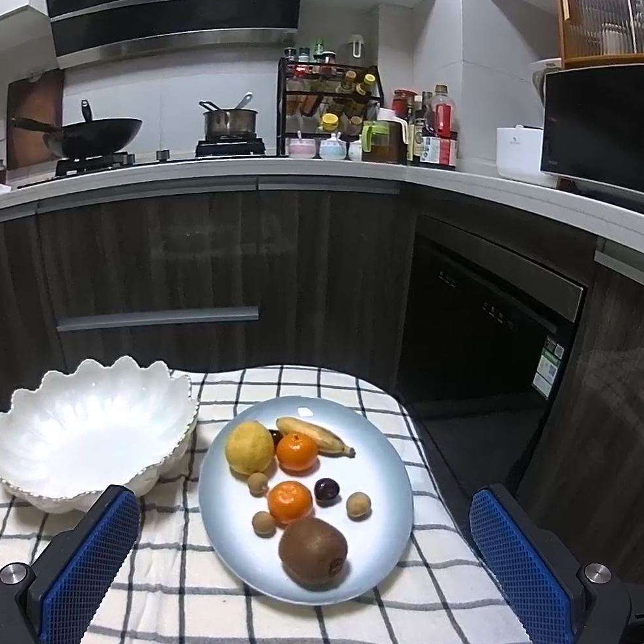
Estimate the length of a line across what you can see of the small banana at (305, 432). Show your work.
Physical size ≈ 10.2 cm
Edges: (277, 418), (348, 453)
Size in the image = √((348 - 277)² + (453 - 418)²) = 79 px
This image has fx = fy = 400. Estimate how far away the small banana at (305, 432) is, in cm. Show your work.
Depth = focal length × physical size / size in the image = 400 × 10.2 / 79 = 51.6 cm
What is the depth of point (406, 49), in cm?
107.8
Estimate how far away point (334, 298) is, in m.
1.08
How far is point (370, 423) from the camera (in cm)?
51.3
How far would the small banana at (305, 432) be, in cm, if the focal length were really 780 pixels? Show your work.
Depth = focal length × physical size / size in the image = 780 × 10.2 / 79 = 100.7 cm
